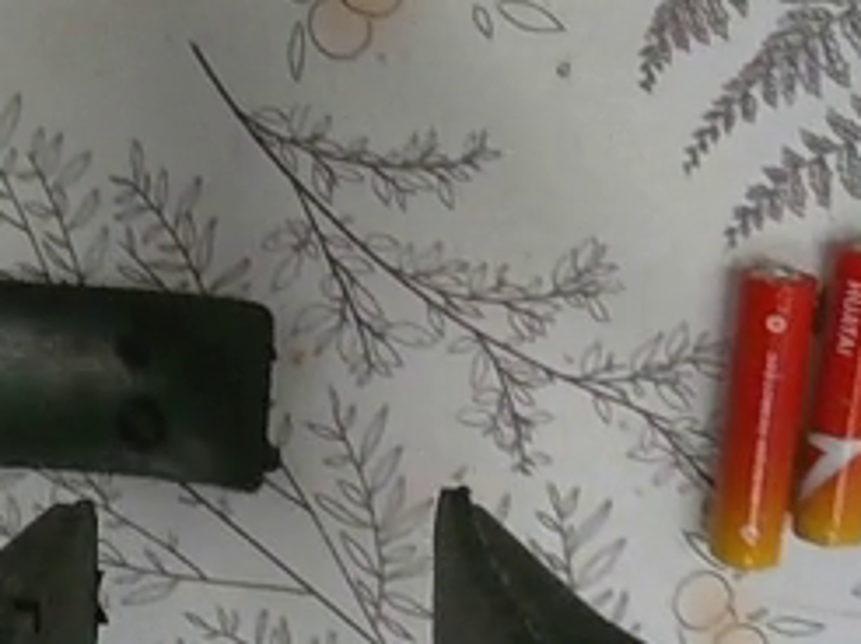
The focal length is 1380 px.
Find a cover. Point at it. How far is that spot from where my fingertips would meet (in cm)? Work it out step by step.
Where the fingertips would meet: pixel (265, 535), depth ≈ 14.9 cm
Cover: pixel (75, 383), depth ≈ 19.1 cm
Forward = object depth − fingertip depth = 19.1 − 14.9 = 4.2 cm
Right of the fingertips ≈ -2.7 cm
Down from the fingertips ≈ -1.6 cm
Distance = √(forward² + right² + down²) = √(4.2² + (-2.7)² + (-1.6)²) = 5.2 cm
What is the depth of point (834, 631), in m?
0.21
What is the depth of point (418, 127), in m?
0.19
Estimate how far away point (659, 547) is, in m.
0.21
